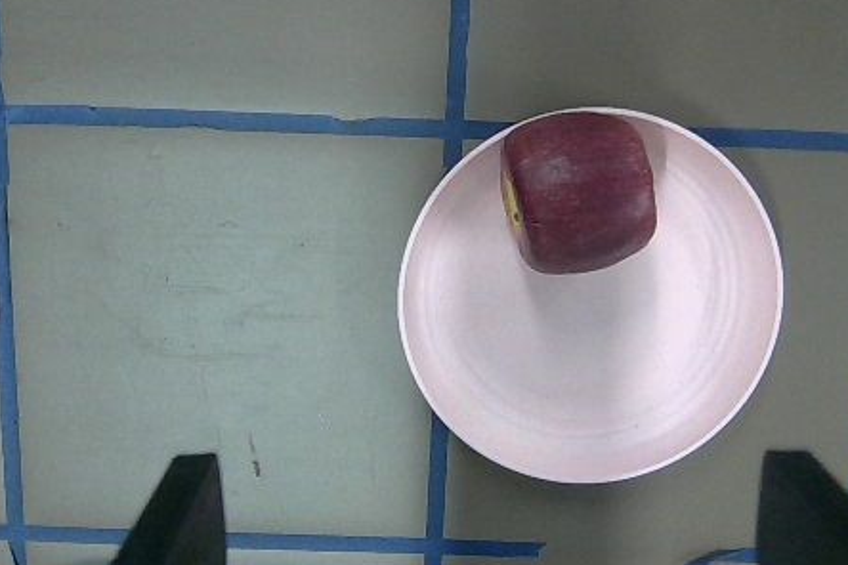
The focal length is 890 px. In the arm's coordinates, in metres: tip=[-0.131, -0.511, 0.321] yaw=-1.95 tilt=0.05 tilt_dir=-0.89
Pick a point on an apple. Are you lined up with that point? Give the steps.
Apple: pixel (575, 167)
Where the gripper would land: (446, 235)
Gap right in the picture ≈ 0.057 m
Gap up in the picture ≈ 0.039 m
Picture right, in the arm's axes = (cos(yaw), sin(yaw)) = (cos(-1.95), sin(-1.95)) = (-0.370, -0.929)
Picture up, in the arm's axes = (-sin(yaw), cos(yaw)) = (0.929, -0.370)
Move = gap right * picture right + gap up * picture up = 0.057 * (-0.370, -0.929) + 0.039 * (0.929, -0.370) = (0.015, -0.067) m
New position = tip + move = (-0.131, -0.511) + (0.015, -0.067) = (-0.116, -0.578) m
Distance to move = sqrt(0.015^2 + (-0.067)^2) = 0.069 m
Lined up (within 0.02 m)? 0.069 >= 0.02, so no
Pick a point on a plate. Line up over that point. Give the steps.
Plate: pixel (589, 376)
Where the gripper would land: (446, 235)
Gap right in the picture ≈ 0.078 m
Gap up in the picture ≈ -0.081 m
Picture right, in the arm's axes = (cos(yaw), sin(yaw)) = (cos(-1.95), sin(-1.95)) = (-0.370, -0.929)
Picture up, in the arm's axes = (-sin(yaw), cos(yaw)) = (0.929, -0.370)
Move = gap right * picture right + gap up * picture up = 0.078 * (-0.370, -0.929) + (-0.081) * (0.929, -0.370) = (-0.104, -0.042) m
New position = tip + move = (-0.131, -0.511) + (-0.104, -0.042) = (-0.235, -0.553) m
Distance to move = sqrt((-0.104)^2 + (-0.042)^2) = 0.112 m
Lined up to begin with (within 0.02 m)? 0.112 >= 0.02, so no
